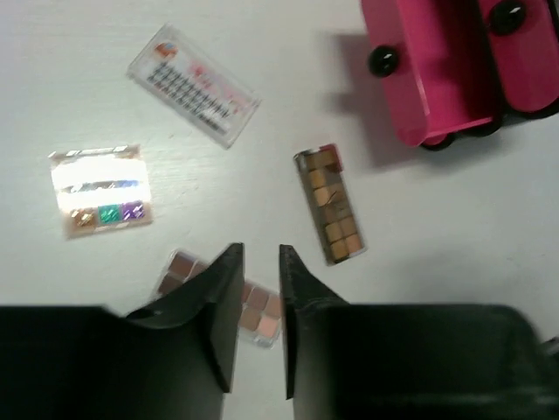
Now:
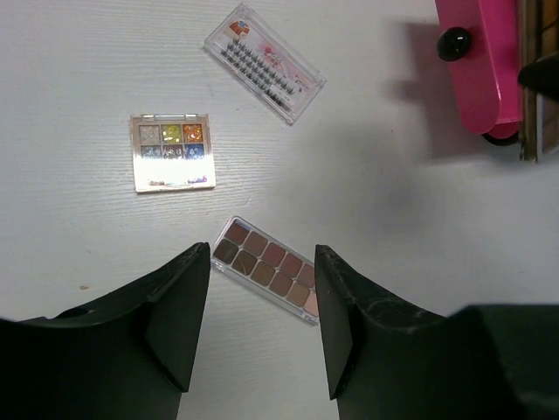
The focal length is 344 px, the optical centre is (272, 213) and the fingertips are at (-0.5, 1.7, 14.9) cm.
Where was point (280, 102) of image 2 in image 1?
[216, 126]
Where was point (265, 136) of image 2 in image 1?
[203, 161]
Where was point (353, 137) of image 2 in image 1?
[293, 155]
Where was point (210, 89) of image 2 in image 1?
[139, 118]
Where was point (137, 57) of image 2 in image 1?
[54, 88]
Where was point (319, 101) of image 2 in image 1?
[256, 121]
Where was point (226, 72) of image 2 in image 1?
[155, 98]
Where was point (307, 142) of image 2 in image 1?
[247, 164]
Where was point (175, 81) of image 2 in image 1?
[99, 112]
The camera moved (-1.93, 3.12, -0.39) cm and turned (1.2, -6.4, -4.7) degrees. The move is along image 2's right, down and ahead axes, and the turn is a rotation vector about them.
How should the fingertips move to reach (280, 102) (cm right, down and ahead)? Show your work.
Same point in image 1: (216, 126)
Lens distortion: small
Without the rotation = (216, 126) rotated by (-1.2, 6.4, 4.7) degrees = (262, 132)
Disparity in y = 132 - 102 = 30 px
Pixels from centre = 132 - 213 = -81 px
Depth = (focal length × move down - pixels from centre × move ahead) / disparity = (344 × 3.12 - (-81) × (-0.39)) / 30 = (1073.28 - 31.59) / 30 = 1041.69 / 30 = 34.7 cm
Right of the camera = (x - centre x) × depth / focal length = (280 - 272) × 34.7 / 344 = 0.8 cm
Down from the camera = (y - centre y) × depth / focal length = (102 - 213) × 34.7 / 344 = -11.2 cm
Offset = (right, down, depth) - fingertips = (0.8, -11.2, 34.7) - (-0.5, 1.7, 14.9) = (1.3, -12.9, 19.8) cm
Between the fingers? no
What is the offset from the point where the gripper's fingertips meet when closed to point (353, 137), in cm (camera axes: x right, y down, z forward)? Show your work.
Same point in image 1: (293, 155)
Lens distortion: small
Without the rotation = (293, 155) rotated by (-1.2, 6.4, 4.7) degrees = (336, 165)
Disparity in y = 165 - 137 = 28 px
Pixels from centre = 165 - 213 = -48 px
Depth = (focal length × move down - pixels from centre × move ahead) / disparity = (344 × 3.12 - (-48) × (-0.39)) / 28 = (1073.28 - 18.72) / 28 = 1054.56 / 28 = 37.7 cm
Right of the camera = (x - centre x) × depth / focal length = (353 - 272) × 37.7 / 344 = 8.9 cm
Down from the camera = (y - centre y) × depth / focal length = (137 - 213) × 37.7 / 344 = -8.3 cm
Offset = (right, down, depth) - fingertips = (8.9, -8.3, 37.7) - (-0.5, 1.7, 14.9) = (9.4, -10.0, 22.8) cm
Between the fingers? no
